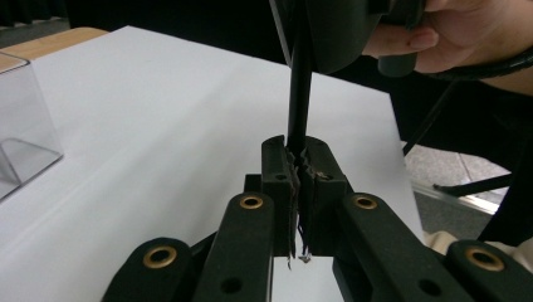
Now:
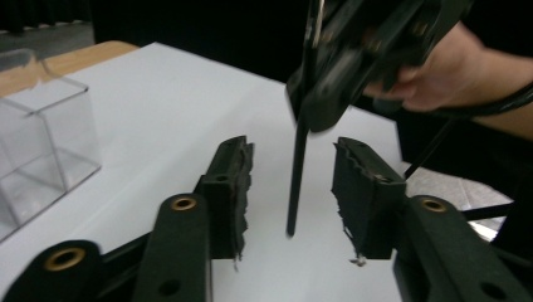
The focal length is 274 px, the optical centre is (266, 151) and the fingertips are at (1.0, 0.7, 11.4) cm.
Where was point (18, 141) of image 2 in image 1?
out of view
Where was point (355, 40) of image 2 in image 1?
out of view
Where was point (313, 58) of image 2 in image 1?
out of view
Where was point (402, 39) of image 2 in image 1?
out of view
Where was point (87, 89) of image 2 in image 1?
[29, 63]
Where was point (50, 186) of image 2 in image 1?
[3, 179]
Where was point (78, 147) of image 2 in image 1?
[36, 137]
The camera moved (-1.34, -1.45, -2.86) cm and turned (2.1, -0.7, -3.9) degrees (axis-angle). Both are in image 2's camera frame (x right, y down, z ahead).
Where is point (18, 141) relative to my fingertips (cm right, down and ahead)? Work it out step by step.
In image 1: out of view, so can't triangulate
Estimated depth ≈ 18.2 cm
Right of the camera ≈ -16.7 cm
Down from the camera ≈ -0.7 cm
From the fingertips = (right, down, depth) - fingertips = (-16.7, -0.7, 18.2) - (1.0, 0.7, 11.4) = (-17.7, -1.4, 6.8) cm
Between the fingers? no
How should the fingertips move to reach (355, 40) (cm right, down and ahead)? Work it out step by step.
In image 1: out of view, so can't triangulate
Estimated depth ≈ 16.1 cm
Right of the camera = (x - centre x) * depth / focal length = (355 - 266) * 16.1 / 274 = 5.2 cm
Down from the camera = (y - centre y) * depth / focal length = (40 - 151) * 16.1 / 274 = -6.5 cm
From the fingertips = (right, down, depth) - fingertips = (5.2, -6.5, 16.1) - (1.0, 0.7, 11.4) = (4.2, -7.2, 4.7) cm
Between the fingers? no
